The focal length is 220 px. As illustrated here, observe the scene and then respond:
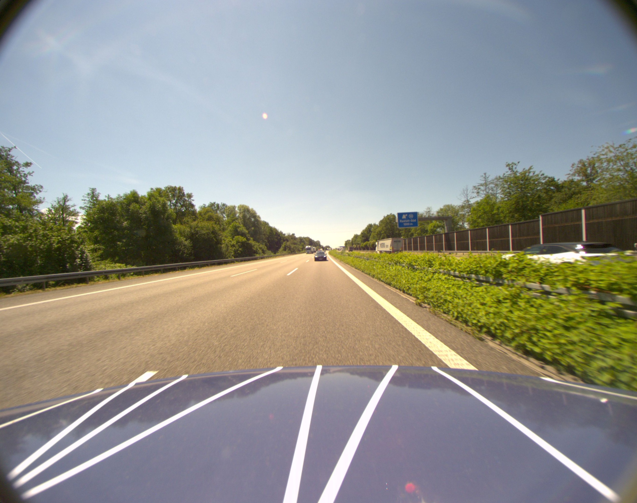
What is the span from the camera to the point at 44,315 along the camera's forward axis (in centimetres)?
655

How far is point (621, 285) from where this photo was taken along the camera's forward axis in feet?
9.28

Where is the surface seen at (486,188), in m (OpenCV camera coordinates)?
(45.38, -17.81, 60.95)

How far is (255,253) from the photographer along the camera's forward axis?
188ft

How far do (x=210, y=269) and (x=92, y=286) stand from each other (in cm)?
1061

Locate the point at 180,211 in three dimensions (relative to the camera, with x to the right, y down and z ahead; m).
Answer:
(-32.87, -10.01, 52.88)

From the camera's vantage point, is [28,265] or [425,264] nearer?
[425,264]

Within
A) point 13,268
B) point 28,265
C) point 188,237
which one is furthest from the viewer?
point 188,237

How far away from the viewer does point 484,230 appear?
33.5m

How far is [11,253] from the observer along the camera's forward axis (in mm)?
11752

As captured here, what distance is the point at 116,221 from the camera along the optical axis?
22.2 metres

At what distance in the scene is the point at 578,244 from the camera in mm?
21380

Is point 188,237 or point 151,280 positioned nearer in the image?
point 151,280

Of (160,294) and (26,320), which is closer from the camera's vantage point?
(26,320)

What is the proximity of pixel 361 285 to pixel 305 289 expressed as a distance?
2821 mm

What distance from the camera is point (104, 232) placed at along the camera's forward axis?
22085 millimetres

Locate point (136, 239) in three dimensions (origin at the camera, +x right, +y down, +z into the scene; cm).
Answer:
(-1793, -142, 2183)

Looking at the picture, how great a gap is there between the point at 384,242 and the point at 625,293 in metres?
56.0

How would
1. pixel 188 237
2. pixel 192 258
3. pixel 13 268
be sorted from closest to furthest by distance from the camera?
pixel 13 268
pixel 192 258
pixel 188 237

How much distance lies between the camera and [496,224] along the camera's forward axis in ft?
114

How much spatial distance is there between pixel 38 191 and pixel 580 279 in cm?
5409

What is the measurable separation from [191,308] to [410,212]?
43.9 m

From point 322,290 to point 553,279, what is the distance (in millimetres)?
6760
